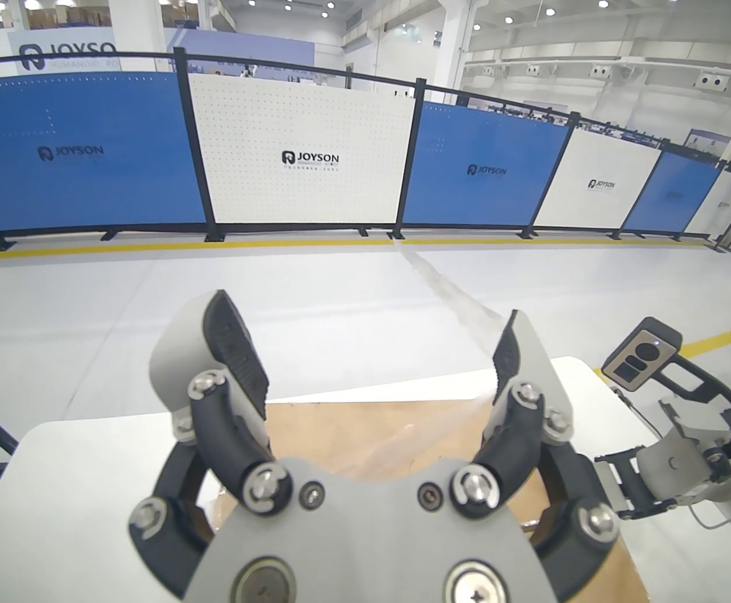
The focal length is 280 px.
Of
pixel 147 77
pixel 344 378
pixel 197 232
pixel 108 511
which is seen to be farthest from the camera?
pixel 197 232

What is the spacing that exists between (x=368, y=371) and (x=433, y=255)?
139.2 centimetres

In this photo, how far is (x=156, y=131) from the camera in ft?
5.60

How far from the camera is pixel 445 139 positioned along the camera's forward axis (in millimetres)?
2175

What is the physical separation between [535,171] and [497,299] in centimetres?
146.5

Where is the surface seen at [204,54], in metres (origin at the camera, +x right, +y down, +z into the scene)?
(-0.956, -1.460, 1.558)

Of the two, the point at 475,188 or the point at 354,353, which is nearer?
the point at 354,353

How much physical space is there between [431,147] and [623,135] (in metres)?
2.10

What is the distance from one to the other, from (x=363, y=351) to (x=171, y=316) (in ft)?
3.44

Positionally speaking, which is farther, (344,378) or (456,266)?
(456,266)

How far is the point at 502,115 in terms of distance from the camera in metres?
2.15

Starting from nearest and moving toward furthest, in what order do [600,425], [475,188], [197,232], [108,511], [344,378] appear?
[108,511] → [600,425] → [344,378] → [197,232] → [475,188]

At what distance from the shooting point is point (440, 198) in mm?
2489

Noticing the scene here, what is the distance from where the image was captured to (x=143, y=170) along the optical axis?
1819 millimetres

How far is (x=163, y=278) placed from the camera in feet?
5.70

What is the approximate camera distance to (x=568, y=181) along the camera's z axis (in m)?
2.67

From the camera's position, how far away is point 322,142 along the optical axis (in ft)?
6.52

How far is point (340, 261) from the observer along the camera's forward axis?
7.009 feet

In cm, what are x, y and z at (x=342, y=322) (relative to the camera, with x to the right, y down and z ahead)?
(-12.5, 12.0, 160.8)

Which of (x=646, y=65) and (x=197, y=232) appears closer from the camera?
(x=197, y=232)

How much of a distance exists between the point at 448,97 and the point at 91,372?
2.75 m

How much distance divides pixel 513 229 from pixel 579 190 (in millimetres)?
784

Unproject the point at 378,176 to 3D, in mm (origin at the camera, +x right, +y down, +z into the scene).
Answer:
(103, -1006, 2236)
